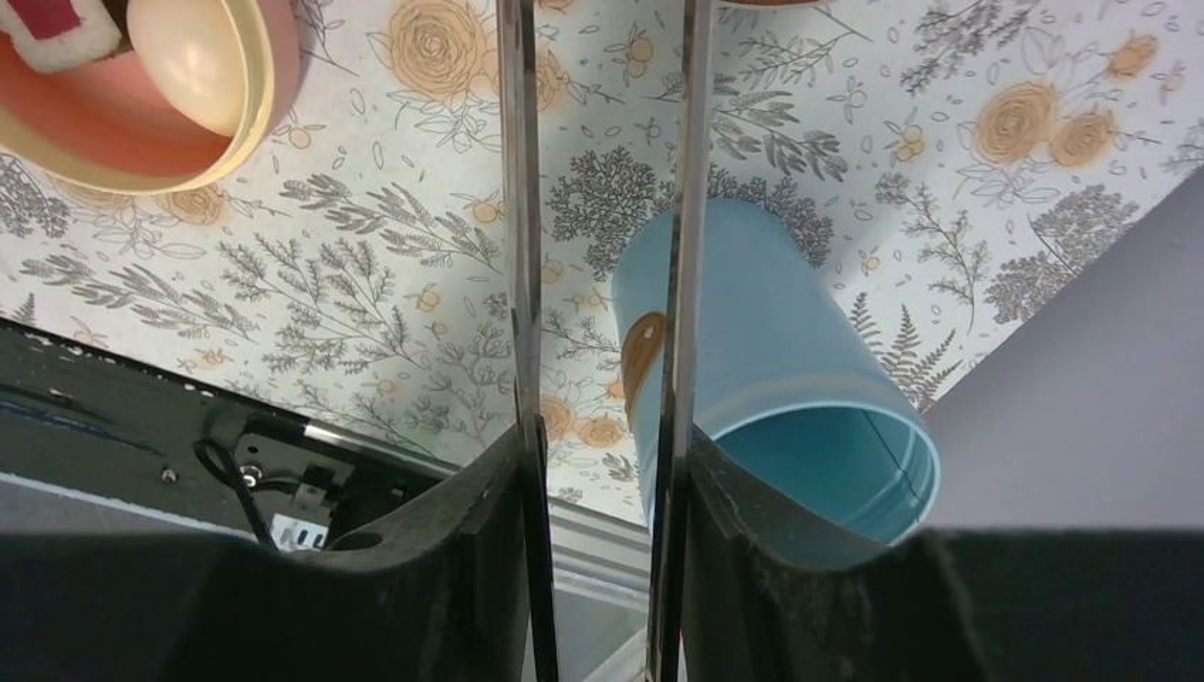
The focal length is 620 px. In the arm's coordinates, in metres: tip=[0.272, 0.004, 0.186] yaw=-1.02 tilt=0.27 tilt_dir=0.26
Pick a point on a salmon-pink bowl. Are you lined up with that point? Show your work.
Salmon-pink bowl: at (90, 121)
Going straight down, the gripper lands at: (577, 167)
Error right in the picture ≈ -0.194 m
Error up in the picture ≈ 0.036 m
Picture right, in the arm's axes = (cos(yaw), sin(yaw)) = (cos(-1.02), sin(-1.02)) = (0.523, -0.852)
Picture up, in the arm's axes = (-sin(yaw), cos(yaw)) = (0.852, 0.523)
Move = error right * picture right + error up * picture up = -0.194 * (0.523, -0.852) + 0.036 * (0.852, 0.523) = (-0.071, 0.184) m
New position = tip + move = (0.272, 0.004) + (-0.071, 0.184) = (0.201, 0.188) m
Length of the move = sqrt((-0.071)^2 + 0.184^2) = 0.197 m
Lined up (within 0.02 m)? 0.197 >= 0.02, so no
